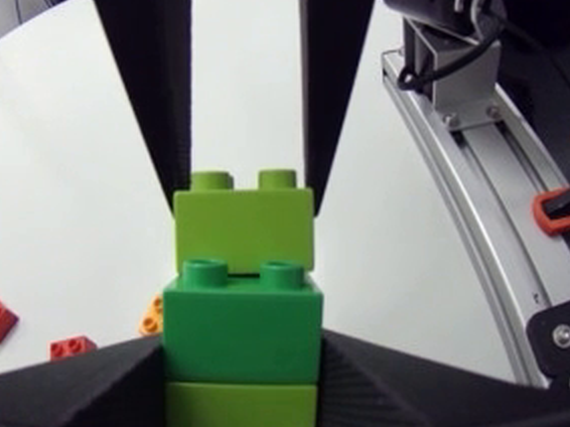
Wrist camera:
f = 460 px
Question: From where this photo was taken, how far away is the spot at 315,327? Measure in inches. Answer in JSON.
Answer: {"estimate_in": 3.5}

Question: From where this photo was taken, how far away is the spot at 250,55? Measure in inches. Answer in JSON.
Answer: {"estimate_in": 19.7}

Question: From where this photo was taken, how far away is the spot at 264,61? Measure in inches. Answer in JSON.
Answer: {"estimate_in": 19.2}

Question: From where this photo was taken, how far away is the spot at 562,119? Measure in inches. Answer in JSON.
Answer: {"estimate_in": 50.9}

